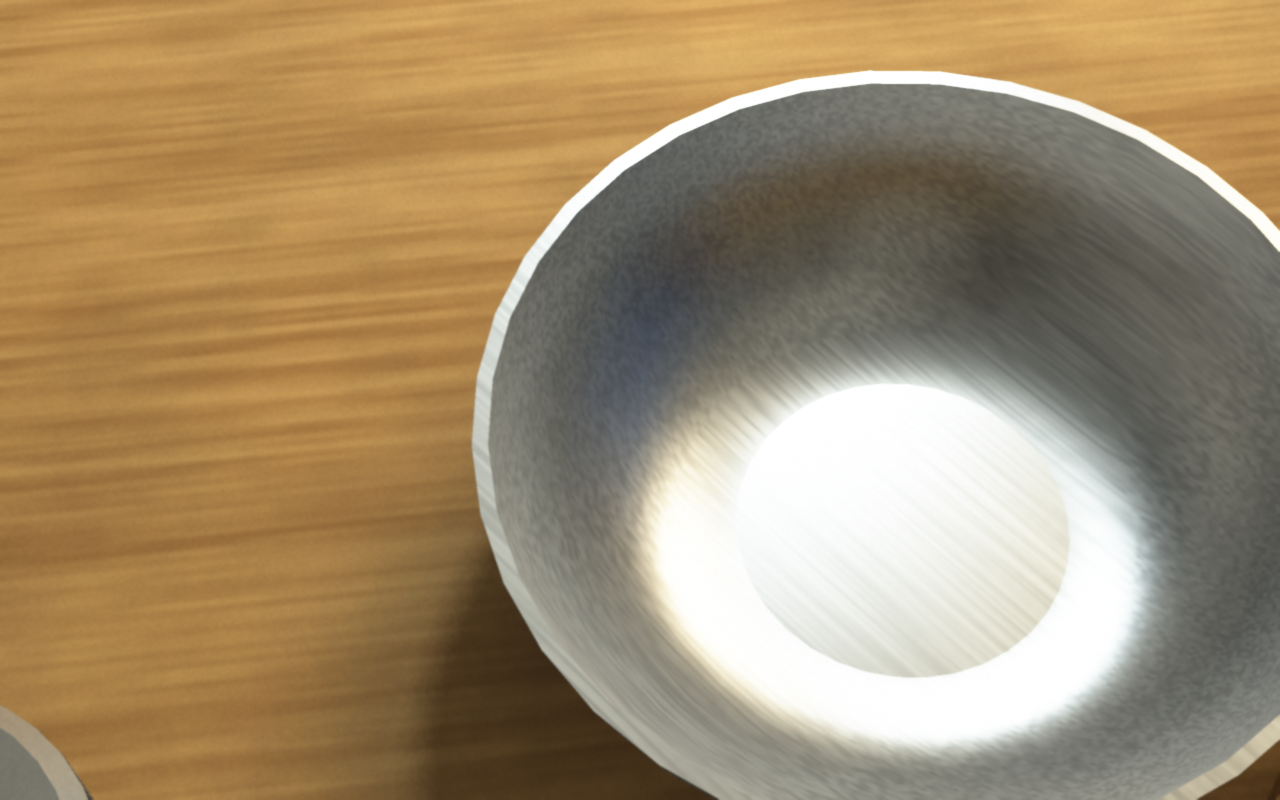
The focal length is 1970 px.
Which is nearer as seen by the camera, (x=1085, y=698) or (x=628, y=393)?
(x=1085, y=698)

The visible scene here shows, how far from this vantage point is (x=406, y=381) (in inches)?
16.91

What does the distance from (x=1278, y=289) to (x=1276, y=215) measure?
0.07 metres

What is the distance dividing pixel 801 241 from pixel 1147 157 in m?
0.07

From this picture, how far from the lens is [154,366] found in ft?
1.42

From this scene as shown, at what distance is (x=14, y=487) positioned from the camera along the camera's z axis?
417 mm

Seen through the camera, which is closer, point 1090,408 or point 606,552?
point 606,552

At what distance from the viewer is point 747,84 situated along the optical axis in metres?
0.47

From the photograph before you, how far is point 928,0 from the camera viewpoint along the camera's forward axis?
487 millimetres

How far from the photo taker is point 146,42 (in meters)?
0.48

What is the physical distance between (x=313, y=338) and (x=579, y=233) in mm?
74

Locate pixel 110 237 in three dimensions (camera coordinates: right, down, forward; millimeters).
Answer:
(-121, -37, 451)

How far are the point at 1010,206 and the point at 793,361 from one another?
0.06m

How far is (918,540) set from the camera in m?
0.40

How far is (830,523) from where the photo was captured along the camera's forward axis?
15.96 inches

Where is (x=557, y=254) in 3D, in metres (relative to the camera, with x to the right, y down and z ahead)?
(-0.016, -0.029, 0.393)

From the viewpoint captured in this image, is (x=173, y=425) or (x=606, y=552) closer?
(x=606, y=552)
